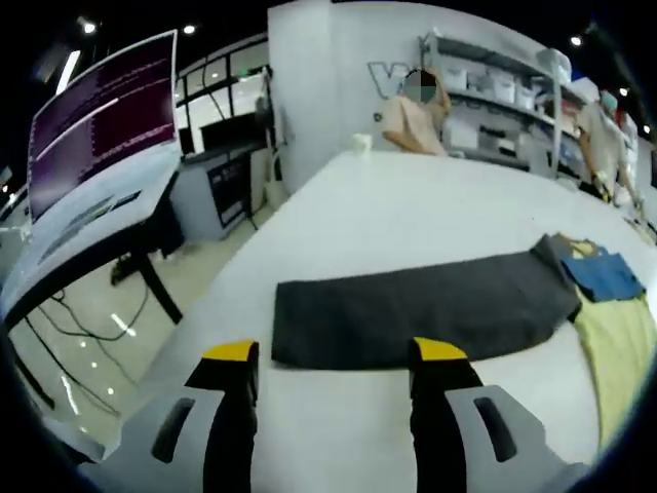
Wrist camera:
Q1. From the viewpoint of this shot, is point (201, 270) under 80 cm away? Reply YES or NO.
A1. NO

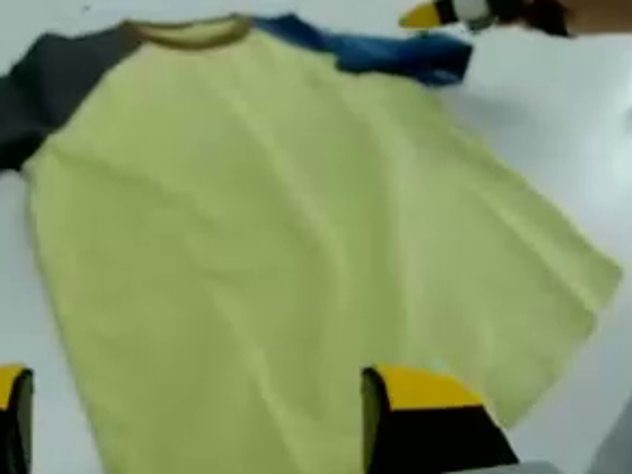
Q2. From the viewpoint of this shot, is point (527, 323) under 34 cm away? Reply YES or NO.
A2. YES

